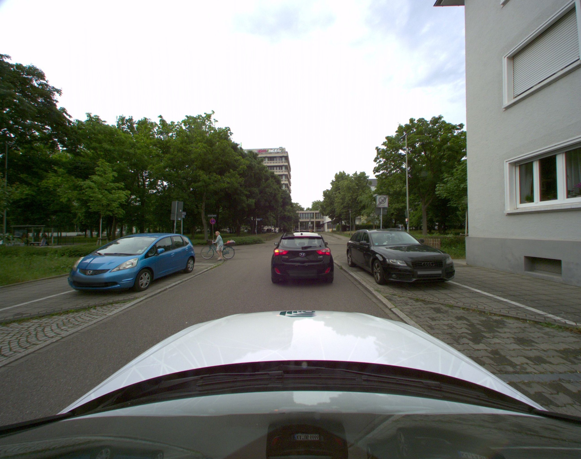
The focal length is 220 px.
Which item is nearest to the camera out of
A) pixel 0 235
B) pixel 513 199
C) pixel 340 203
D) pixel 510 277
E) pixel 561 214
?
pixel 561 214

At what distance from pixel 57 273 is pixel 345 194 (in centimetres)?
3968

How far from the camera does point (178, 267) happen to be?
754 cm

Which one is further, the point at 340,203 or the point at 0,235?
the point at 340,203

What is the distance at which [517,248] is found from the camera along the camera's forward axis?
6125mm

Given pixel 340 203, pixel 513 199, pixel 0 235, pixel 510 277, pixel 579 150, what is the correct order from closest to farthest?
pixel 579 150
pixel 510 277
pixel 513 199
pixel 0 235
pixel 340 203

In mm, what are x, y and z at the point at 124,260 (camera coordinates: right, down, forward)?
(-4364, 828, 5586)

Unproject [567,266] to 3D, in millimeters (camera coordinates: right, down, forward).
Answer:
(6276, 869, 4996)

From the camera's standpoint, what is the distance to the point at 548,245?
17.6 ft

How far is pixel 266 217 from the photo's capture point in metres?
46.9

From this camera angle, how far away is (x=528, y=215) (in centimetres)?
588

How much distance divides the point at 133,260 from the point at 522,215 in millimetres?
10630

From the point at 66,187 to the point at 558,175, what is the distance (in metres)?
41.7

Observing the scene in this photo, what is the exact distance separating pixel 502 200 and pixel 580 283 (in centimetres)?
274

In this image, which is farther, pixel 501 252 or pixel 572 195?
pixel 501 252

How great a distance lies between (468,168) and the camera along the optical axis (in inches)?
309

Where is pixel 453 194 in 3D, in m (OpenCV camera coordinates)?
(10.85, -2.24, 14.82)

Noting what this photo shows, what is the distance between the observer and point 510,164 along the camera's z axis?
6.46 metres

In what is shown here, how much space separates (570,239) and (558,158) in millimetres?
2019

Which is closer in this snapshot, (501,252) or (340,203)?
(501,252)

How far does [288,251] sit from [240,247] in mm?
16061

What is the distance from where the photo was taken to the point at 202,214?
2479 centimetres

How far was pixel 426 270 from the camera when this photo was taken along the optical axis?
196 inches
